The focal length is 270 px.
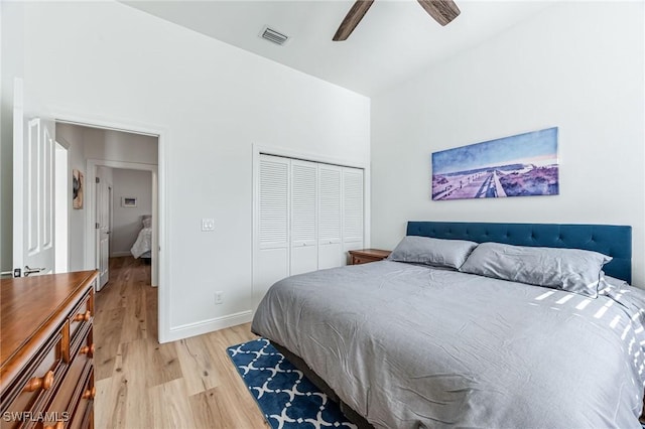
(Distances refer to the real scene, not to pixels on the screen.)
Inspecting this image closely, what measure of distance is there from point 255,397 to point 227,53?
10.3ft

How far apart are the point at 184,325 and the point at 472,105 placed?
3.68m

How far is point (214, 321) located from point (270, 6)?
299 cm

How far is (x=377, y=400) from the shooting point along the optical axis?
116 cm

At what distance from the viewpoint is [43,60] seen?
6.74 ft

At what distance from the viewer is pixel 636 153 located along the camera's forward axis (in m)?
2.02

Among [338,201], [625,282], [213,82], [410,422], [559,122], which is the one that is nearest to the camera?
[410,422]

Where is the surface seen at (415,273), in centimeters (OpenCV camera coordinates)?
(79, 50, 233)

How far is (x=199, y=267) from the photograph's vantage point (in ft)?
8.91

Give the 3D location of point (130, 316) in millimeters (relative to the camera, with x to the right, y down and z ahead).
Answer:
(-2147, 1144, 3074)

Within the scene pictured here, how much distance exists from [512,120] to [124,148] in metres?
4.88

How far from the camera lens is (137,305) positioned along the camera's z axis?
3.44 m

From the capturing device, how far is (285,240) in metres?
3.31

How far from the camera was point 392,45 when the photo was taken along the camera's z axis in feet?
9.47

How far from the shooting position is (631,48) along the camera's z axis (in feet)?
6.68

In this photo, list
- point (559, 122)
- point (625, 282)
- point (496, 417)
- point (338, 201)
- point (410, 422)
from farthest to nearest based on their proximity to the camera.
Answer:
point (338, 201) → point (559, 122) → point (625, 282) → point (410, 422) → point (496, 417)

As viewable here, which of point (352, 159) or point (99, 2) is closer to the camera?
point (99, 2)

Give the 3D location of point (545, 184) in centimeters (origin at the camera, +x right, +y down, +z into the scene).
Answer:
(197, -26, 242)

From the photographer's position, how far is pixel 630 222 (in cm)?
204

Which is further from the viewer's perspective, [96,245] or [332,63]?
[96,245]

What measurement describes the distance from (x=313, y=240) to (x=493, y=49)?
2827 mm

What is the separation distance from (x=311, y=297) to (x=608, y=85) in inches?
109

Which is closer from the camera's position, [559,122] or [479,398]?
[479,398]
